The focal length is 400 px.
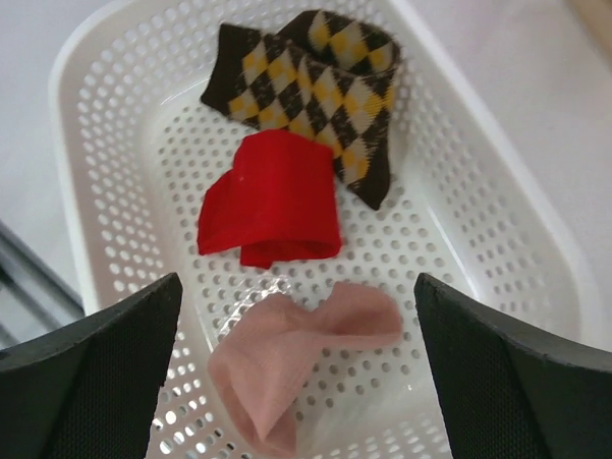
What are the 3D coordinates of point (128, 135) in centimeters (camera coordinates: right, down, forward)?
(-14.7, -7.8, 32.5)

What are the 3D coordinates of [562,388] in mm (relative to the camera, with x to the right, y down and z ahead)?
(42, 26, 65)

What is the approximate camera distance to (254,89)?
321mm

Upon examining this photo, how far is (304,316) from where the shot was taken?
0.259m

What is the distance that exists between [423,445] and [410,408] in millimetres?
38

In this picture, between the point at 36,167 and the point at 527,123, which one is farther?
the point at 36,167

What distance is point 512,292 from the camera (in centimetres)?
23.2

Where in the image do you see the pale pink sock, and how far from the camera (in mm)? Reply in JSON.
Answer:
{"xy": [302, 359], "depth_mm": 231}

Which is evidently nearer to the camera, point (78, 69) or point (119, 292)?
point (119, 292)

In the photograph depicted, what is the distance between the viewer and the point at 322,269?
28.4 cm

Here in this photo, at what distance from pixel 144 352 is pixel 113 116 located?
10.17 inches

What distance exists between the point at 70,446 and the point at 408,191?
257 millimetres

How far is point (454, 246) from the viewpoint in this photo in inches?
10.78

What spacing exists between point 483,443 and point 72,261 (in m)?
0.323

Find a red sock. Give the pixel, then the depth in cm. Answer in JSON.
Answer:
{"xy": [273, 199], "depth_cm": 24.7}

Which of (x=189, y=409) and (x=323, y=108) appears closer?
(x=189, y=409)

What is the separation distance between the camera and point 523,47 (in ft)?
1.065

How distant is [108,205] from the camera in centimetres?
26.3

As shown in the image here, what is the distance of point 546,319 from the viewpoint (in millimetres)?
201
